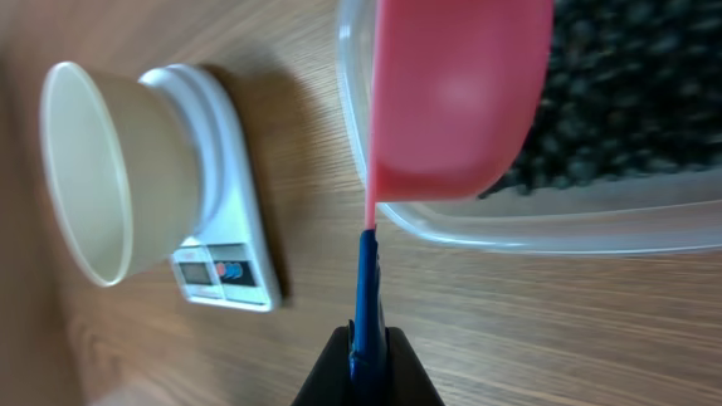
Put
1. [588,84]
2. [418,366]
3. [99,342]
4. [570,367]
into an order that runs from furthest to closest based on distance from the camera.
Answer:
[99,342] > [570,367] > [588,84] > [418,366]

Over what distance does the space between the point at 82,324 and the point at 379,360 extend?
3.133 feet

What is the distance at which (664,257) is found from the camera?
0.539 ft

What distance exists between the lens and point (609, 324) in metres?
0.183

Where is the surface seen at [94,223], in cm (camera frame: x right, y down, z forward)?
(-24.0, 1.8, 37.2)

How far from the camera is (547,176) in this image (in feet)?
0.547

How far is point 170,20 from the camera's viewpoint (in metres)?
0.381

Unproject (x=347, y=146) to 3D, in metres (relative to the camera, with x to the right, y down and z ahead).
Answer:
(-0.008, -0.037, 0.266)

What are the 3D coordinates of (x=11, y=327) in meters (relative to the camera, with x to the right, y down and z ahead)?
(-0.715, 0.255, 0.851)

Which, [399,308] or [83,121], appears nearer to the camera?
[399,308]

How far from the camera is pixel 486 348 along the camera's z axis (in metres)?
0.228

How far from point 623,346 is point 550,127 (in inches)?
4.21

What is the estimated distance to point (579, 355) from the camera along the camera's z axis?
0.195 m

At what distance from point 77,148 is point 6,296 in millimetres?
719

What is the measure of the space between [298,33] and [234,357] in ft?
1.064

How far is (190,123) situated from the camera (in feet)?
1.015

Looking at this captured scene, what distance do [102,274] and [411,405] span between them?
347 millimetres

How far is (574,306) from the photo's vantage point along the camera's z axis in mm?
192

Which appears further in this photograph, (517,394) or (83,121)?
(83,121)

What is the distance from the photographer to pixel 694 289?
0.160 metres

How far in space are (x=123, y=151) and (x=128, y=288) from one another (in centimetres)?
41.5

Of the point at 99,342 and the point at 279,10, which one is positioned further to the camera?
the point at 99,342

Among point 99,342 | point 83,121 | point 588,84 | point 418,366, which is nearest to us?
point 418,366
